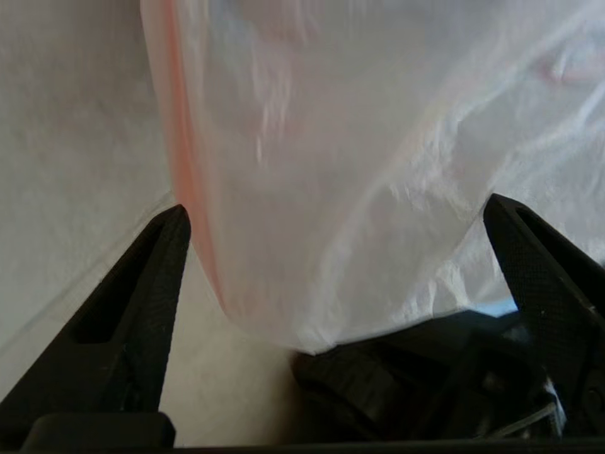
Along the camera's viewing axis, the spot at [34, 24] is 26.5 centimeters out.
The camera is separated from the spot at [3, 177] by 26.6 centimeters.
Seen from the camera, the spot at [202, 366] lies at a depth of 42.9 centimeters.
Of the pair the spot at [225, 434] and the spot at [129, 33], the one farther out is the spot at [225, 434].
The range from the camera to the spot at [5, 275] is 27.8 centimeters.
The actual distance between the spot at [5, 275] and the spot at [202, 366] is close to 21.3 centimeters.
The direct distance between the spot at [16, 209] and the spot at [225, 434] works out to 34.2 centimeters.
